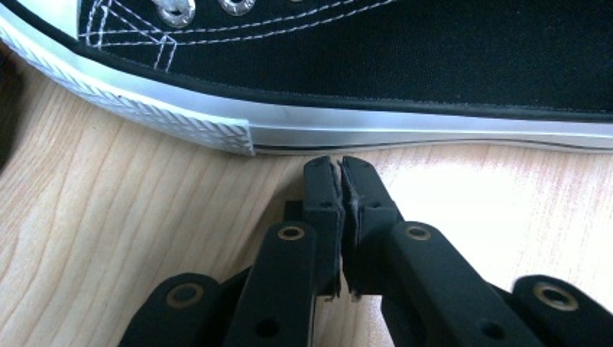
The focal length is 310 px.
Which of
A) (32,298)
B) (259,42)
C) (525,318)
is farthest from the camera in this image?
(32,298)

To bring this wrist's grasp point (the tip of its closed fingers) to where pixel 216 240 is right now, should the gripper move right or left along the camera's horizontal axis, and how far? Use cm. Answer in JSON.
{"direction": "left", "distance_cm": 4.1}

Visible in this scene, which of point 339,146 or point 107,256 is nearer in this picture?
point 339,146

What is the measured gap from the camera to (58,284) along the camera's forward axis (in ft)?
0.346

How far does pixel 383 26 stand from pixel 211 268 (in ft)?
0.296

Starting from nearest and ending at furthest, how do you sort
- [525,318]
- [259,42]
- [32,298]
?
[525,318] < [259,42] < [32,298]

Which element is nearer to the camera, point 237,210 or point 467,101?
point 467,101

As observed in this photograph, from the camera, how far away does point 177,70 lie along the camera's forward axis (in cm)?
7.8

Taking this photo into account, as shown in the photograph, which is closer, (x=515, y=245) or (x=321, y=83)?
(x=321, y=83)

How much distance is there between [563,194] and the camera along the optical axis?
4.29 inches

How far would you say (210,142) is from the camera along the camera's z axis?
0.318 ft

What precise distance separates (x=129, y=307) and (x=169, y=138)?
0.060m

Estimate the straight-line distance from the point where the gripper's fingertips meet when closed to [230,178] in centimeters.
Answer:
3.8

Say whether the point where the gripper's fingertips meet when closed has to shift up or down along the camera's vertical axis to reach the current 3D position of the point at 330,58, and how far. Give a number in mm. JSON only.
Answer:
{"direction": "up", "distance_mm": 36}

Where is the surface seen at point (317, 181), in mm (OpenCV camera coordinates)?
(3, 2, 86)

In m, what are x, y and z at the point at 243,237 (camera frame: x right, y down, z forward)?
(-0.021, 0.022, 0.108)

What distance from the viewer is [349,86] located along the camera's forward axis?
0.081 m

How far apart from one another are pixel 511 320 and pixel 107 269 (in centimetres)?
11.6

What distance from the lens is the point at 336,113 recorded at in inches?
3.27

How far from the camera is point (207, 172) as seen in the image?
11.3cm

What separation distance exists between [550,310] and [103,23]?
0.110 meters

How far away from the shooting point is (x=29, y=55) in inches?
3.16

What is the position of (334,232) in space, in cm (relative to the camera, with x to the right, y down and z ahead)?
(0.7, 1.4, 7.6)

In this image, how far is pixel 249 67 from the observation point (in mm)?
79

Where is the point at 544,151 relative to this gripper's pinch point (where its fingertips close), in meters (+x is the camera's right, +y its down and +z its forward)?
(0.076, -0.015, 0.000)

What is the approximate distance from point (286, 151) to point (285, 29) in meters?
0.036

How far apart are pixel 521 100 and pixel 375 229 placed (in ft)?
0.168
